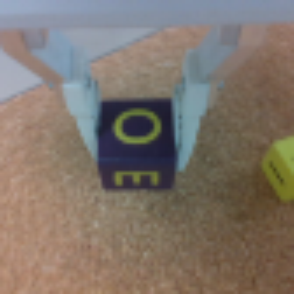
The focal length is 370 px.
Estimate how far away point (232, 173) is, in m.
0.286
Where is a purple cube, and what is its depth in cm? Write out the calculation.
Position in the image: (138, 148)
Edges: (99, 143), (173, 143)
Size in pixels = 173 - 99 = 74 px
Physical size: about 3.3 cm
Depth = focal length * physical size / size in pixels = 370 * 3.3 / 74 = 16.5 cm
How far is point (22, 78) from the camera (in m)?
0.319
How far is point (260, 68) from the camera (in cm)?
33.6
